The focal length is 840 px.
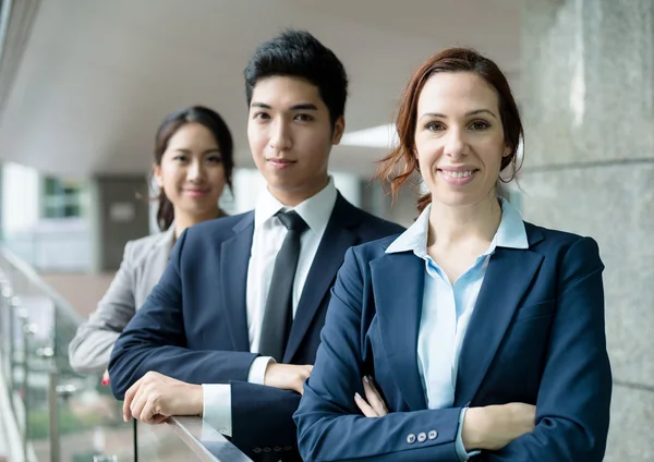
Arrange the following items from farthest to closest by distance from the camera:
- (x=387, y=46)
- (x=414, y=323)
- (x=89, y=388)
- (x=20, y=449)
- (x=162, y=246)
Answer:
(x=387, y=46) > (x=20, y=449) > (x=89, y=388) > (x=162, y=246) > (x=414, y=323)

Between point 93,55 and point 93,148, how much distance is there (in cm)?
693

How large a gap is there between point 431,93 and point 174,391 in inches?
31.0

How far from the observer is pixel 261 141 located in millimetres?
1899

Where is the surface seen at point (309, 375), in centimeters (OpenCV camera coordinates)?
(-4, 30, 175)

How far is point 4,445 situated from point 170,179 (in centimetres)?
498

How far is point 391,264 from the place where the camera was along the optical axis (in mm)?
1526

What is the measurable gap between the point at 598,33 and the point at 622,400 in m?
1.38

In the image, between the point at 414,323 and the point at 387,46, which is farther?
the point at 387,46

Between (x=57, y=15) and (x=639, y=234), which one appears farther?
(x=57, y=15)

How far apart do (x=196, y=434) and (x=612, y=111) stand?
2.29 metres

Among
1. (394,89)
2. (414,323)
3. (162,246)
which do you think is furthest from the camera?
(394,89)

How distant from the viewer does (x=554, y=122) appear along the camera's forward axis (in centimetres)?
337

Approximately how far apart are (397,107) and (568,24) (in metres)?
1.96

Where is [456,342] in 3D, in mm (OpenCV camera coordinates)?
(219, 190, 1431)

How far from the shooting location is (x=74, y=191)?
2758 cm

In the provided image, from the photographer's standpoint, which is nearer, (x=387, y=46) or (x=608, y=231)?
(x=608, y=231)

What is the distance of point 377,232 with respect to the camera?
1.96 m

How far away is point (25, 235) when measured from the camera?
26125mm

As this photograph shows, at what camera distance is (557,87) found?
11.0ft

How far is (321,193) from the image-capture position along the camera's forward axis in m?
1.97

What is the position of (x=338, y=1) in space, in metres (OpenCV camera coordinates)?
(0.08, -1.59, 5.83)

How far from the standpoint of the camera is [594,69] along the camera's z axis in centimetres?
321
